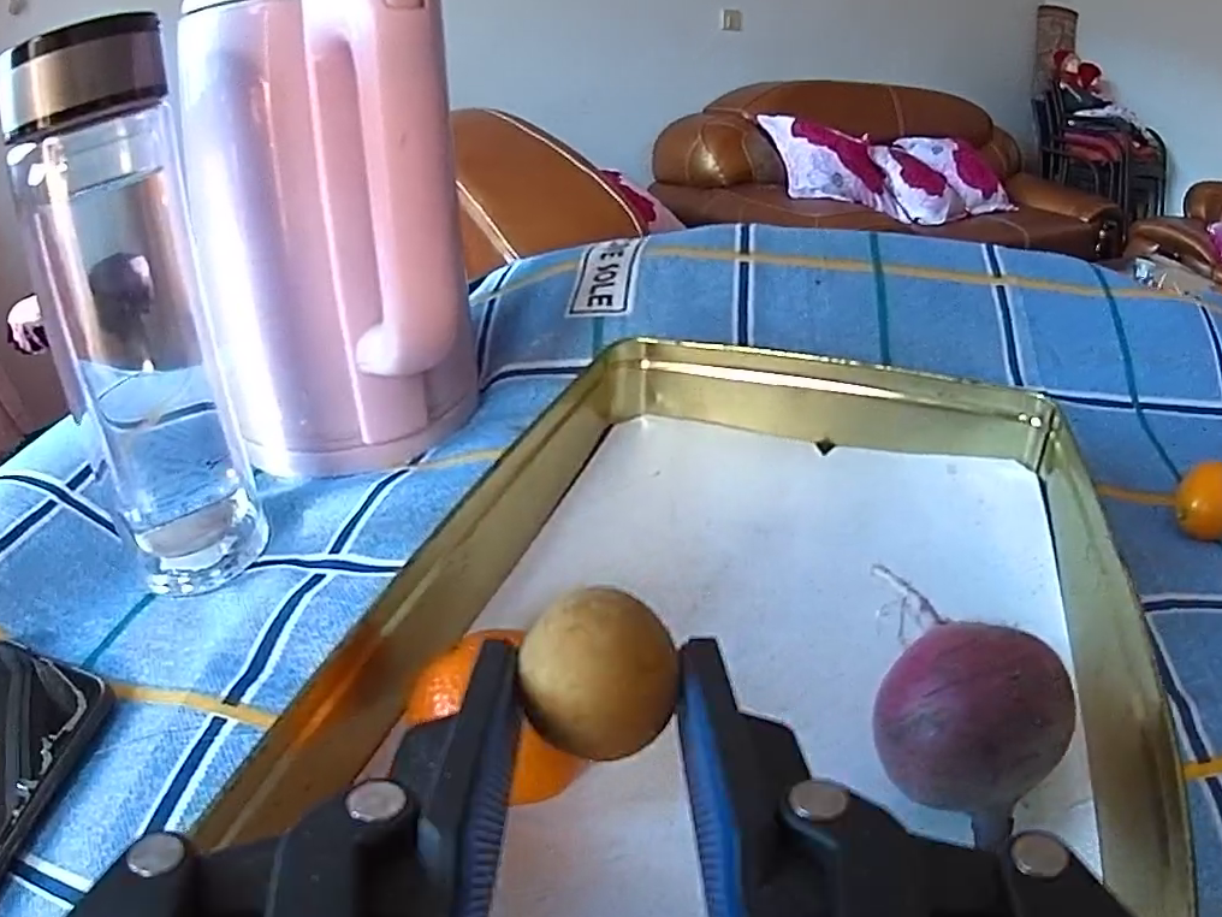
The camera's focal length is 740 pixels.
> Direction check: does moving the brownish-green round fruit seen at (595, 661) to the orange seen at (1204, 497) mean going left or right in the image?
Right
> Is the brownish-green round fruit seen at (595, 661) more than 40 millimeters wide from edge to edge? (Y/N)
N
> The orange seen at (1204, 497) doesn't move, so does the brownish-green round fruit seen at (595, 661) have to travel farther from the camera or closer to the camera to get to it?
Farther
